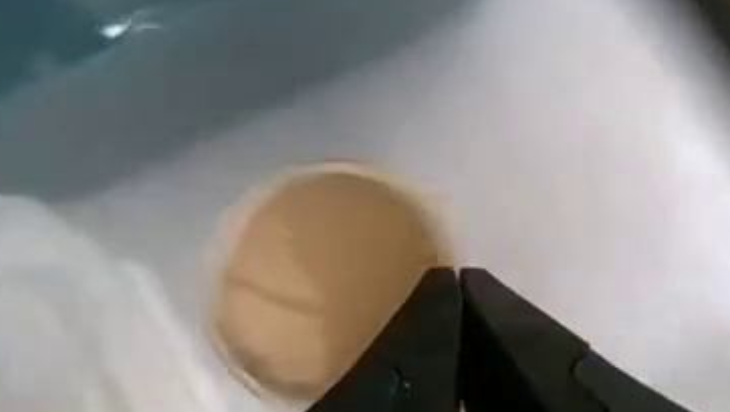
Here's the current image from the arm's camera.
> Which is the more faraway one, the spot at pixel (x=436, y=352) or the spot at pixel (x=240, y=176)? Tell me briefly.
The spot at pixel (x=240, y=176), by depth.
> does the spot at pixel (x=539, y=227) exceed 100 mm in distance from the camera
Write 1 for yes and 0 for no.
1
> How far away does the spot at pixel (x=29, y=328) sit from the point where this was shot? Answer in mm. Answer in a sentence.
That's 260 mm.
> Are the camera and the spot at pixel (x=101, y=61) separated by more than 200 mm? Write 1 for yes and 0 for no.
0
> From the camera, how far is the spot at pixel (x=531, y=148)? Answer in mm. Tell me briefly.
Close to 258 mm.
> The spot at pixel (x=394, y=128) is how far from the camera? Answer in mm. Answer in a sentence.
It's 263 mm away.
